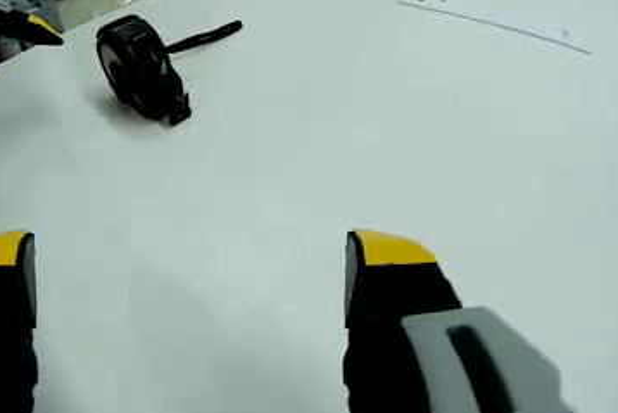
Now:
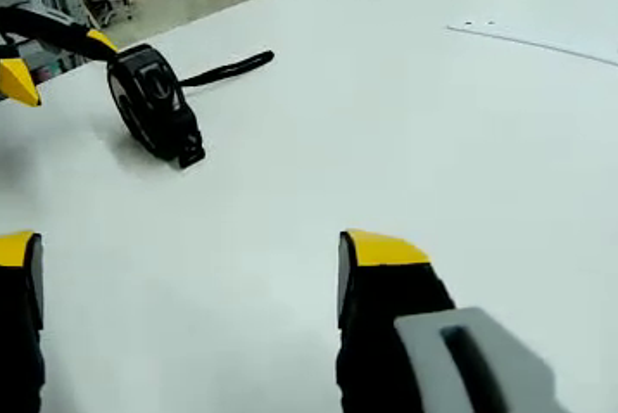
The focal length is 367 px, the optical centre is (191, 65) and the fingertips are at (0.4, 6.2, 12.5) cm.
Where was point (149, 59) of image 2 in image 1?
[139, 28]
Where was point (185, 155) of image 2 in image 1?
[174, 114]
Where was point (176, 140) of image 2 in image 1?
[165, 102]
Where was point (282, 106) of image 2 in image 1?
[255, 70]
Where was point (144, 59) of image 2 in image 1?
[135, 28]
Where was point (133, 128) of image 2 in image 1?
[122, 93]
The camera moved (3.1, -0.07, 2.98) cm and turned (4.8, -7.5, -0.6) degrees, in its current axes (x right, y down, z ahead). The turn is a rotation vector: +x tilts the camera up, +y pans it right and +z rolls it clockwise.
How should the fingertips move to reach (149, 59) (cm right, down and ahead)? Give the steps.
In image 1: (139, 28)
Lens distortion: small
Corrected for the turn = (139, 28) rotated by (-4.8, 7.5, 0.6) degrees = (188, 59)
Disparity in x = 188 − 149 = 39 px
Pixels from centre = 188 − 191 = -3 px
Depth = (focal length × move right − pixels from centre × move ahead) ÷ disparity = (367 × 3.1 − (-3) × 2.98) ÷ 39 = (1137.7 − (-8.94)) ÷ 39 = 1146.64 ÷ 39 = 29.4 cm
Right of the camera = (x − centre x) × depth ÷ focal length = (149 − 191) × 29.4 ÷ 367 = -3.4 cm
Down from the camera = (y − centre y) × depth ÷ focal length = (59 − 65) × 29.4 ÷ 367 = -0.5 cm
From the fingertips = (right, down, depth) − fingertips = (-3.4, -0.5, 29.4) − (0.4, 6.2, 12.5) = (-3.8, -6.7, 16.9) cm
Between the fingers? no
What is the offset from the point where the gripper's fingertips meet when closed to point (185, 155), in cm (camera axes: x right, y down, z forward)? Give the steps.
In image 1: (174, 114)
Lens distortion: small
Corrected for the turn = (174, 114) rotated by (-4.8, 7.5, 0.6) degrees = (222, 146)
Disparity in x = 222 − 185 = 37 px
Pixels from centre = 222 − 191 = 31 px
Depth = (focal length × move right − pixels from centre × move ahead) ÷ disparity = (367 × 3.1 − 31 × 2.98) ÷ 37 = (1137.7 − 92.38) ÷ 37 = 1045.32 ÷ 37 = 28.3 cm
Right of the camera = (x − centre x) × depth ÷ focal length = (185 − 191) × 28.3 ÷ 367 = -0.5 cm
Down from the camera = (y − centre y) × depth ÷ focal length = (155 − 65) × 28.3 ÷ 367 = 6.9 cm
From the fingertips = (right, down, depth) − fingertips = (-0.5, 6.9, 28.3) − (0.4, 6.2, 12.5) = (-0.9, 0.7, 15.8) cm
Between the fingers? no
